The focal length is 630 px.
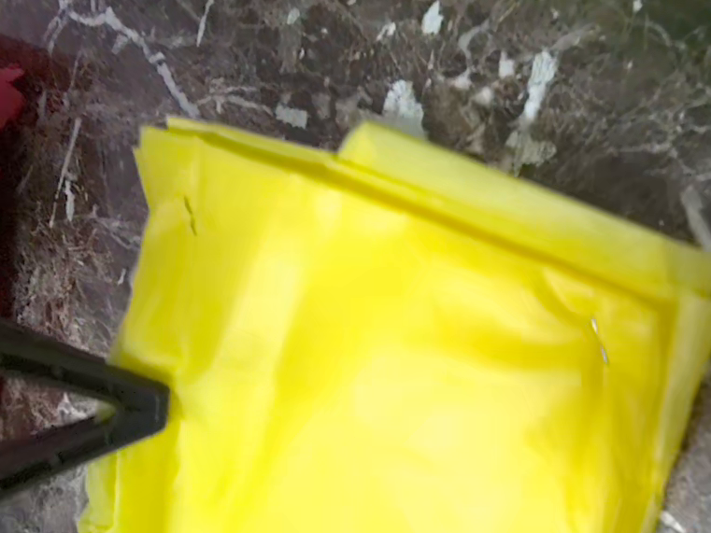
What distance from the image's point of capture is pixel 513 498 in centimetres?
15.7

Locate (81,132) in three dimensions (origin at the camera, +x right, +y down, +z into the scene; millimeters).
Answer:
(-127, -59, 358)

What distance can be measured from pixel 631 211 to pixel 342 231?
3.10 inches

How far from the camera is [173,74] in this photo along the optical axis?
30.8 cm

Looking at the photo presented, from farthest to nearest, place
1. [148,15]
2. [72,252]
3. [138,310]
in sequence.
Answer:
[72,252], [148,15], [138,310]

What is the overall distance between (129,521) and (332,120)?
145mm

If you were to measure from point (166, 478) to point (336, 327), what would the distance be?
8.5 cm

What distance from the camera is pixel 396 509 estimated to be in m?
0.177

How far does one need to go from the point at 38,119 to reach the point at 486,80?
27.9cm

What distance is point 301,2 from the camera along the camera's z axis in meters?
0.255

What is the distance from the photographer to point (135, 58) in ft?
1.081

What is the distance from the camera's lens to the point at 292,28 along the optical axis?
25.7cm

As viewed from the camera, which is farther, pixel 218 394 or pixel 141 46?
pixel 141 46

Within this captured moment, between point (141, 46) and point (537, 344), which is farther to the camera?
point (141, 46)

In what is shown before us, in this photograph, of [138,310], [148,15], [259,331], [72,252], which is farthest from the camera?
[72,252]

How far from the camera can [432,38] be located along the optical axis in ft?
0.688

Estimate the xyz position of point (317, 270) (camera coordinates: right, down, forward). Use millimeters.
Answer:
(-9, 2, 185)

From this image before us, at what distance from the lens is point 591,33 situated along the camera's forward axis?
170mm

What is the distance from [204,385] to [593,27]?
0.154 metres

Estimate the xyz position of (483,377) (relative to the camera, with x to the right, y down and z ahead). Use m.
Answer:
(0.034, 0.027, 0.159)

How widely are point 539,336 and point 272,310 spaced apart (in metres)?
0.081

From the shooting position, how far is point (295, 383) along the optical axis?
0.635 feet
